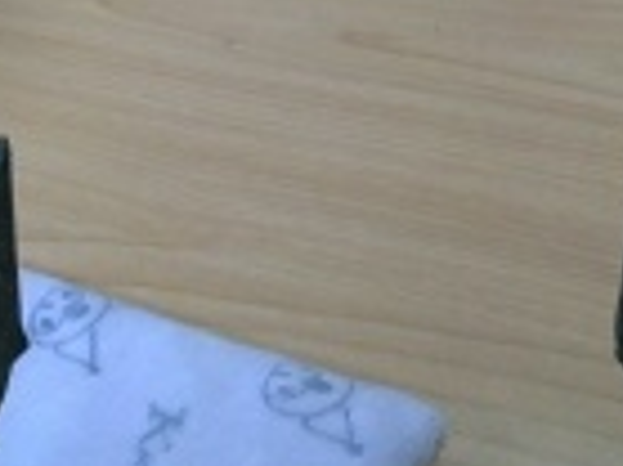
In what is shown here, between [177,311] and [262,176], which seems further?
[262,176]

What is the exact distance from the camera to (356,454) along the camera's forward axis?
0.18 metres

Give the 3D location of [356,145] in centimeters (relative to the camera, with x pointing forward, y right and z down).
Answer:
(27.0, 1.2, -2.5)

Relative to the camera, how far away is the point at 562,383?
0.709ft

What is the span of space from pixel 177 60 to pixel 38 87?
45 mm

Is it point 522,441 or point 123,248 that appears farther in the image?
point 123,248

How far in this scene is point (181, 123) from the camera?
0.28 m

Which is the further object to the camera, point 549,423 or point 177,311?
point 177,311

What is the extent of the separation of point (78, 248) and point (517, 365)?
115 mm

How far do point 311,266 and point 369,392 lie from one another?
0.06m

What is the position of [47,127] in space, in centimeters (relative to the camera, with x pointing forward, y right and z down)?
(29.0, -8.1, -3.2)

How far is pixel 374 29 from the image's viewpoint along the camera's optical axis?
302 millimetres

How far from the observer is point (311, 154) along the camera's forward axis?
27.0 centimetres

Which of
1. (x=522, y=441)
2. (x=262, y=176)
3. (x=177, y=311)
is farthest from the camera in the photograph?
(x=262, y=176)

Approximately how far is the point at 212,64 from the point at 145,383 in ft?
0.43

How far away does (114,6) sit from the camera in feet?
1.08

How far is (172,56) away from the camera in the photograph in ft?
1.00

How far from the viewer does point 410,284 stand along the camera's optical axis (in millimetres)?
237

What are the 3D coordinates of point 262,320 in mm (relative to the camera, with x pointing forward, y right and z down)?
(235, -12, 20)

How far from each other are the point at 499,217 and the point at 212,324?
7.6cm

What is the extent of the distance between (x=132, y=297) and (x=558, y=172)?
0.11 m

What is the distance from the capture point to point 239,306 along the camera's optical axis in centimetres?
23.9

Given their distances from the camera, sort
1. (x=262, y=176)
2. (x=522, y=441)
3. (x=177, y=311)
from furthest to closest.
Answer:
(x=262, y=176) > (x=177, y=311) > (x=522, y=441)
